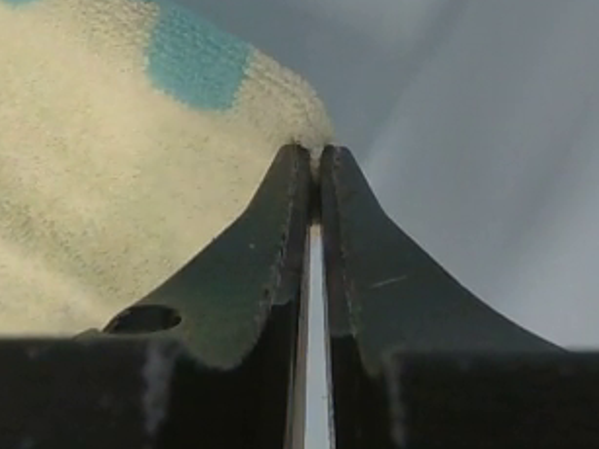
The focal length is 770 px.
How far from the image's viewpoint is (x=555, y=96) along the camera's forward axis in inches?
7.25

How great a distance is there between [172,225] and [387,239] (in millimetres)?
95

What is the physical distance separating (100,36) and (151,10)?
1.6cm

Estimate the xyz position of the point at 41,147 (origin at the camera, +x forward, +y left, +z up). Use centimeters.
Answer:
(19.0, 6.7, 2.1)

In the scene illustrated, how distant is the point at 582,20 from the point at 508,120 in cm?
3.1

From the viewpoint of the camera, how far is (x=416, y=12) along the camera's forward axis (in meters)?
0.186

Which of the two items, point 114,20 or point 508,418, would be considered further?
point 114,20

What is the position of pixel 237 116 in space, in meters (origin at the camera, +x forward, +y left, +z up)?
(0.181, 0.016, 0.028)

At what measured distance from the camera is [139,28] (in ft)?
0.587

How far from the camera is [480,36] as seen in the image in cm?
18.4

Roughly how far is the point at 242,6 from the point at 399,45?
0.043 metres

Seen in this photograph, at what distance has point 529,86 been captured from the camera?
0.185m

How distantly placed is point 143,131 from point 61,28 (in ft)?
0.111

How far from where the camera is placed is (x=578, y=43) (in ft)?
0.596

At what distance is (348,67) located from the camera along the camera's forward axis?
190mm

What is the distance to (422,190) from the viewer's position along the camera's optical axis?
0.192 m

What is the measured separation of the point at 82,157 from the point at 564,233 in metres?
0.126

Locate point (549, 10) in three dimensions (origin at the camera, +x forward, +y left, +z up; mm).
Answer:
(181, -64, 55)

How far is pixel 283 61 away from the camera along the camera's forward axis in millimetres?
192
